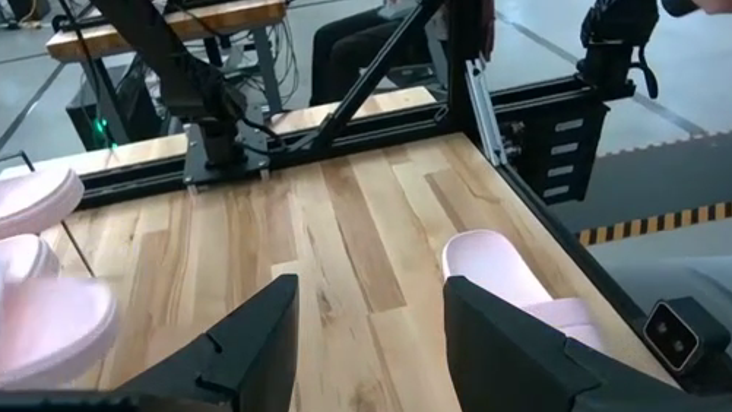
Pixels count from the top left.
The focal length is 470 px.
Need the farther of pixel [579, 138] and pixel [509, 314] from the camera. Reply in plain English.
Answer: Pixel [579, 138] lies farther out.
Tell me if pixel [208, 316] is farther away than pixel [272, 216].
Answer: No
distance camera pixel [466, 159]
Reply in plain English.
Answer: 69.4cm or so.
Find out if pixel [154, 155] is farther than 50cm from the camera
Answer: Yes
